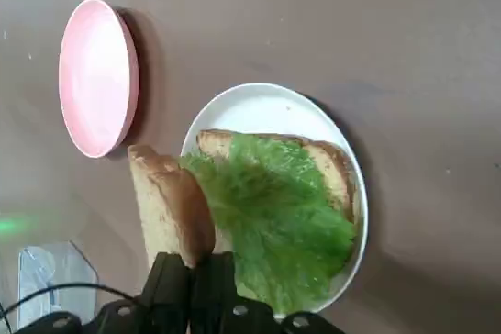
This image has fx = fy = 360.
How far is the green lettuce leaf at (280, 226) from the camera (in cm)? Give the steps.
True span ≈ 13.3 cm
Edges: (238, 134), (316, 303)
Apparent span = √((316 − 238)² + (303 − 134)²) = 186 px
Depth = focal length × true span / apparent span = 360 × 13.3 / 186 = 25.7 cm
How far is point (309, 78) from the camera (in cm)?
26.1
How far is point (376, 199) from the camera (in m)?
0.23
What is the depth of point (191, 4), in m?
0.34
